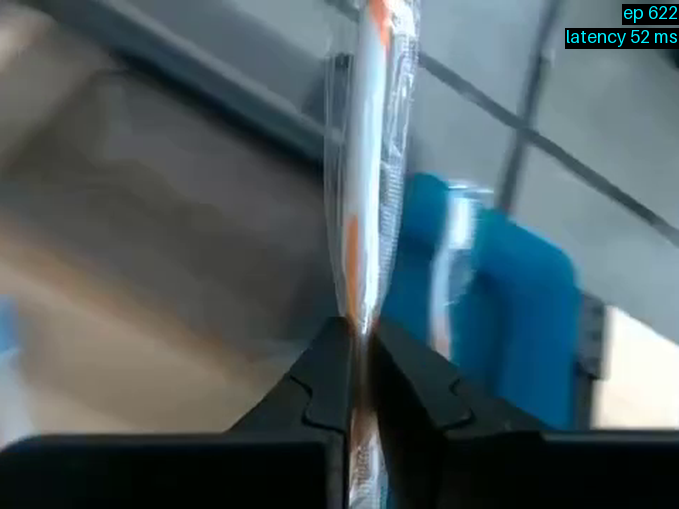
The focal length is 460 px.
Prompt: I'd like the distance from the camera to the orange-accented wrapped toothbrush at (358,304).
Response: about 111 millimeters

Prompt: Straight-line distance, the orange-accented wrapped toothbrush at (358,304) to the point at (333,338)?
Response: about 21 millimeters

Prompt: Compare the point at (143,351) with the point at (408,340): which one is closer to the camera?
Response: the point at (408,340)

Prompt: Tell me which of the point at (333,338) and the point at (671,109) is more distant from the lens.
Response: the point at (671,109)

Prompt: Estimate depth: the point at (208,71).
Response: about 280 millimeters

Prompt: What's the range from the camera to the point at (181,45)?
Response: about 276 millimeters

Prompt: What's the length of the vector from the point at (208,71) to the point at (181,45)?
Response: about 22 millimeters

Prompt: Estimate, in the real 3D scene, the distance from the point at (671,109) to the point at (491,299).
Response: about 2766 millimeters

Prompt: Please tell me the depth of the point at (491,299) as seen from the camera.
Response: about 325 millimeters

